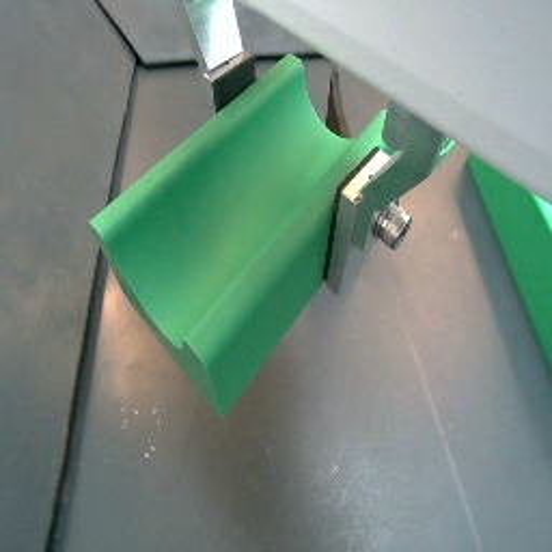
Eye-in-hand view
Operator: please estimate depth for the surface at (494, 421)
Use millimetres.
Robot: About 232 millimetres.
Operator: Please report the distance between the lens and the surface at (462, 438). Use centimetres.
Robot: About 22.7 centimetres.
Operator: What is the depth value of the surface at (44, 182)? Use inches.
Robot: About 11.0 inches.
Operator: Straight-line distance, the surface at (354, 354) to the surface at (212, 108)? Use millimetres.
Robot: About 171 millimetres.
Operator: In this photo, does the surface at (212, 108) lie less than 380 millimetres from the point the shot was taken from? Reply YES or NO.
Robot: YES.
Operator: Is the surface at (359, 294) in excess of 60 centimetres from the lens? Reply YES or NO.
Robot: NO.
